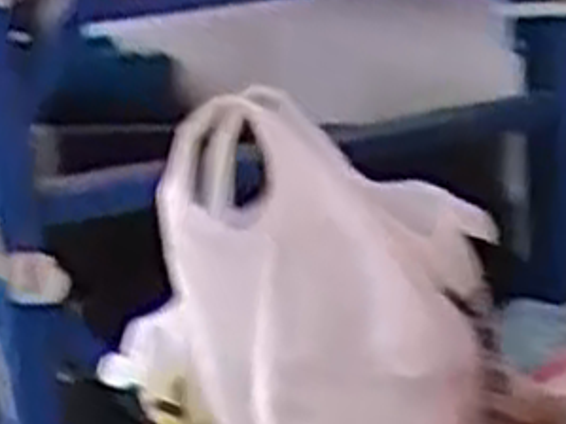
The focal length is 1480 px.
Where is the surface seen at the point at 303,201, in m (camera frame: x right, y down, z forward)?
(0.015, -0.007, 1.023)

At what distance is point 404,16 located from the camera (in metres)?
1.63

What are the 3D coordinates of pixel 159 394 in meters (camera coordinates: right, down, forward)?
(-0.085, 0.128, 1.044)

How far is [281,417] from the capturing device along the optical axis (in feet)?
3.12

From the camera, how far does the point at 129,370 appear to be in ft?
3.49

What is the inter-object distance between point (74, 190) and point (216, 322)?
24.8 centimetres

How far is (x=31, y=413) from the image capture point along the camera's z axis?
1207mm

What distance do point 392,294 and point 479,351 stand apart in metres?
0.11

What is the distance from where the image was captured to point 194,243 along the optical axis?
981 mm

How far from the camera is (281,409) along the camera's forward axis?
95.4 centimetres

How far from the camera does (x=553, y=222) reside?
143.1 cm

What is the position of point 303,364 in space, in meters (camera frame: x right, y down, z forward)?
(0.013, 0.096, 0.933)

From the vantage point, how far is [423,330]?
38.93 inches

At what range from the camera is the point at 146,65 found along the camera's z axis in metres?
2.13
